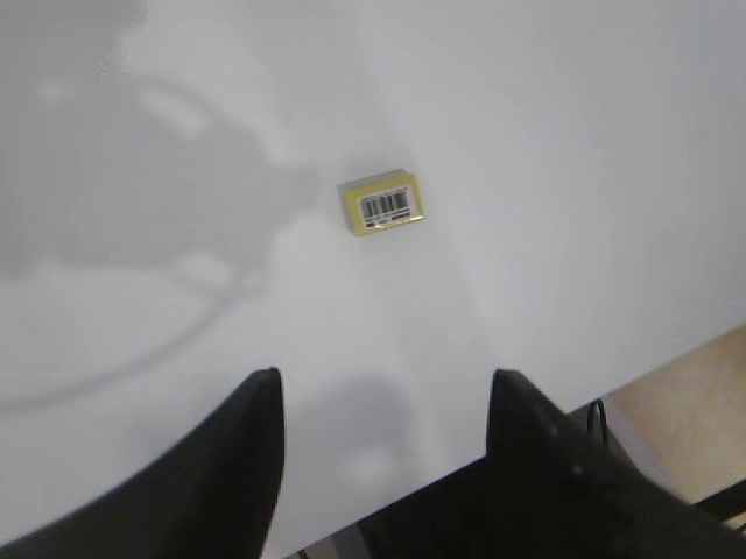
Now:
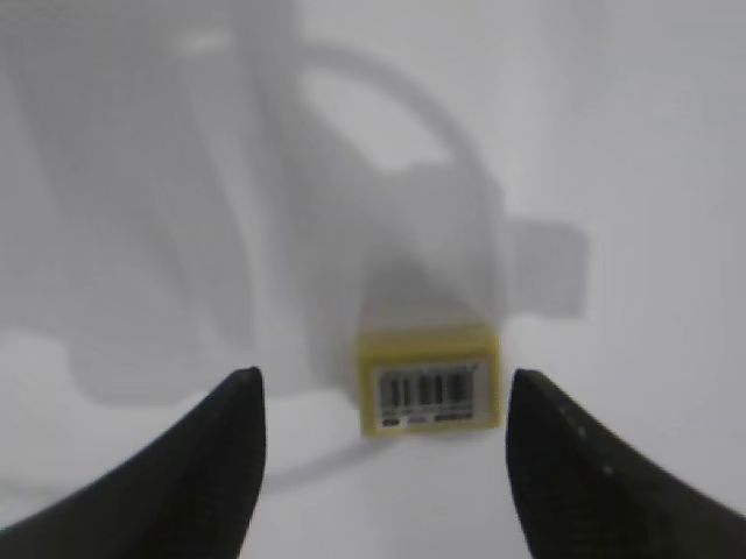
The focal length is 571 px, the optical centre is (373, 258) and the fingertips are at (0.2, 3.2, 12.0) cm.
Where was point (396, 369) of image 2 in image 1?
[368, 196]
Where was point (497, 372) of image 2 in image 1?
[417, 189]
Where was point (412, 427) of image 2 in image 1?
[381, 226]
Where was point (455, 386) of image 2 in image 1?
[398, 200]
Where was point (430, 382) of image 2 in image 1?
[386, 200]
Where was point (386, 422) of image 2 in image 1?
[368, 225]
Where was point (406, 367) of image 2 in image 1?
[372, 194]
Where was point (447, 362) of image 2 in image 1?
[391, 189]
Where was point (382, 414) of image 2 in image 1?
[365, 221]
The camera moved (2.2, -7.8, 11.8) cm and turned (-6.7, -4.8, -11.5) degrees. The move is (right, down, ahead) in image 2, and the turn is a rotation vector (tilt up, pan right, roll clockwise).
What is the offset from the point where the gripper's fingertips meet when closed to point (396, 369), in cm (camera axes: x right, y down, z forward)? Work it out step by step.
Match in image 1: (368, 196)
Lens distortion: small
Without the rotation = (368, 196) rotated by (6.7, 4.8, 11.5) degrees = (436, 132)
Disparity in y = 132 - 369 = -237 px
Pixels from centre = 132 - 258 = -126 px
Depth = (focal length * move down - pixels from centre * move ahead) / disparity = (571 * (-7.8) - (-126) * 11.8) / (-237) = (-4453.8 - (-1486.8)) / (-237) = -2967 / (-237) = 12.5 cm
Right of the camera = (x - centre x) * depth / focal length = (396 - 373) * 12.5 / 571 = 0.5 cm
Down from the camera = (y - centre y) * depth / focal length = (369 - 258) * 12.5 / 571 = 2.4 cm
Offset = (right, down, depth) - fingertips = (0.5, 2.4, 12.5) - (0.2, 3.2, 12.0) = (0.3, -0.8, 0.5) cm
Between the fingers? maybe
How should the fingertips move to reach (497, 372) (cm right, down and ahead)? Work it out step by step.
Match in image 1: (417, 189)
Lens distortion: small
Without the rotation = (417, 189) rotated by (6.7, 4.8, 11.5) degrees = (487, 135)
Disparity in y = 135 - 372 = -237 px
Pixels from centre = 135 - 258 = -123 px
Depth = (focal length * move down - pixels from centre * move ahead) / disparity = (571 * (-7.8) - (-123) * 11.8) / (-237) = (-4453.8 - (-1451.4)) / (-237) = -3002.4 / (-237) = 12.7 cm
Right of the camera = (x - centre x) * depth / focal length = (497 - 373) * 12.7 / 571 = 2.8 cm
Down from the camera = (y - centre y) * depth / focal length = (372 - 258) * 12.7 / 571 = 2.5 cm
Offset = (right, down, depth) - fingertips = (2.8, 2.5, 12.7) - (0.2, 3.2, 12.0) = (2.6, -0.7, 0.7) cm
Between the fingers? maybe
